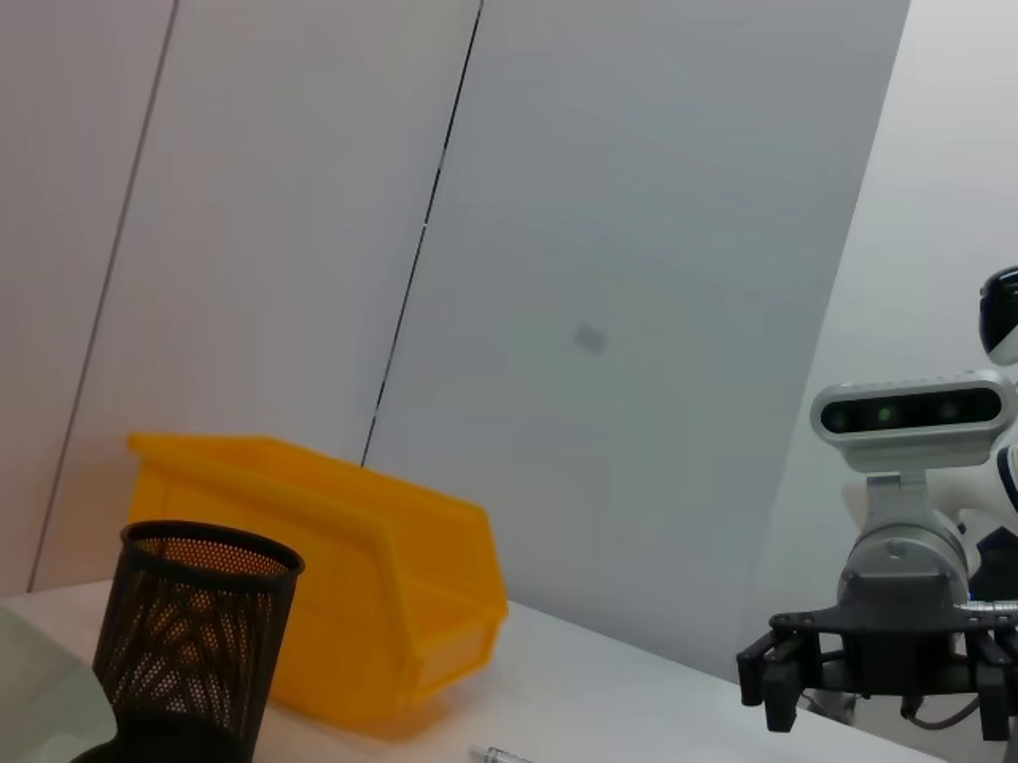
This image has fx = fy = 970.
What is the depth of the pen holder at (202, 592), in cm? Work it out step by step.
True size: about 7.5 cm
Opposite edges: (102, 632), (273, 669)
Size in pixels = sqrt((273 - 102)^2 + (669 - 632)^2) = 175 px
Depth = focal length * true size / size in pixels = 970 * 7.5 / 175 = 41.6 cm
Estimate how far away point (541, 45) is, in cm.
94.3
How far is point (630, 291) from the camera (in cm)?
91.9
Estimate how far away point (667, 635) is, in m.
0.905
